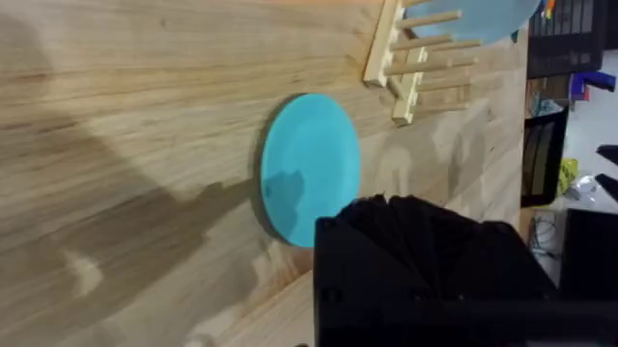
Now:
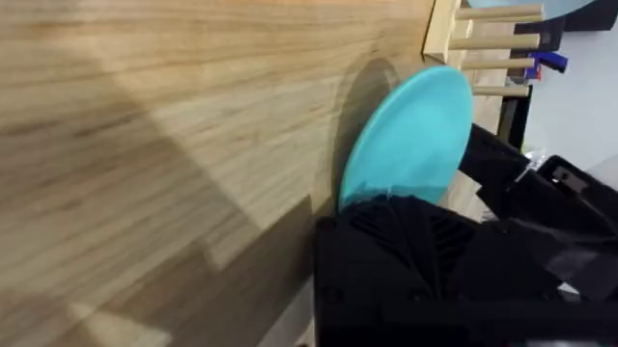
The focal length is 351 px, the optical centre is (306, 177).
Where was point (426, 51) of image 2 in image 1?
[366, 79]
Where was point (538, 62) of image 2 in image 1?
[582, 82]
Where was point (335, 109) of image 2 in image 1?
[254, 124]
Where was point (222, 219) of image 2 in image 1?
[147, 191]
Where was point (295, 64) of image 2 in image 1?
[207, 92]
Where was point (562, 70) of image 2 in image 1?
[612, 89]
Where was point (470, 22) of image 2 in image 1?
[422, 51]
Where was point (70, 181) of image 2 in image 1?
[36, 155]
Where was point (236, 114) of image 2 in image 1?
[154, 124]
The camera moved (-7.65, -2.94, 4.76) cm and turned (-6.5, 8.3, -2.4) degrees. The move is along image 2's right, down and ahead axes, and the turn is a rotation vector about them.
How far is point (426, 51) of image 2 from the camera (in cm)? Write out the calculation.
In image 1: (366, 79)
Lens distortion: small
Without the rotation = (366, 79) rotated by (6.5, -8.3, 2.4) degrees = (321, 38)
Shift in x = 321 − 426 = -105 px
Pixels from centre = 321 − 306 = 15 px
Depth = (focal length × move right − pixels from centre × move ahead) ÷ shift = (351 × (-7.65) − 15 × 4.76) ÷ (-105) = (-2685.15 − 71.4) ÷ (-105) = -2756.55 ÷ (-105) = 26.3 cm
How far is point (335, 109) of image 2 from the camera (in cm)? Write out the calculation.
In image 1: (254, 124)
Lens distortion: small
Without the rotation = (254, 124) rotated by (6.5, -8.3, 2.4) degrees = (202, 76)
Shift in x = 202 − 335 = -133 px
Pixels from centre = 202 − 306 = -104 px
Depth = (focal length × move right − pixels from centre × move ahead) ÷ shift = (351 × (-7.65) − (-104) × 4.76) ÷ (-133) = (-2685.15 − (-495.04)) ÷ (-133) = -2190.11 ÷ (-133) = 16.5 cm
